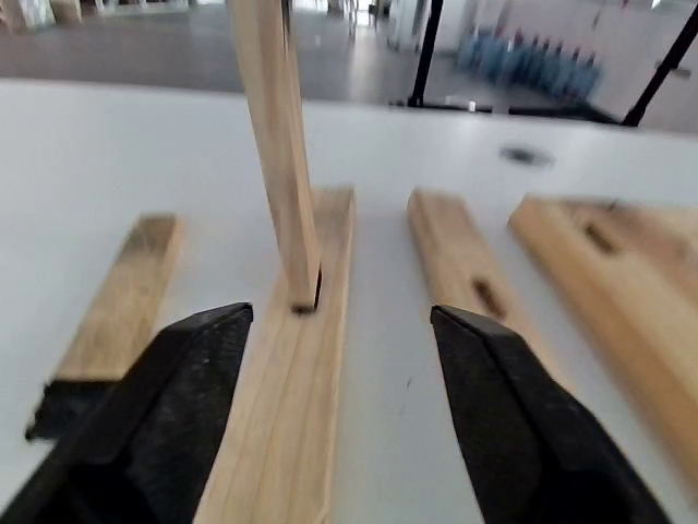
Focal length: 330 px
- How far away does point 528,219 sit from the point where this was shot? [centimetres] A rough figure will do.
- I'd say 23 centimetres.
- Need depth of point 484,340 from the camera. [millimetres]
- Maybe 69 millimetres.
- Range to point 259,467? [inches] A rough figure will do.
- 4 inches from the camera.
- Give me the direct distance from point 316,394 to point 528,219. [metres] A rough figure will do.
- Approximately 0.19 metres.
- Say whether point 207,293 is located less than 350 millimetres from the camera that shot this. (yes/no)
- Yes.
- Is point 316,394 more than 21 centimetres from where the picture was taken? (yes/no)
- No.
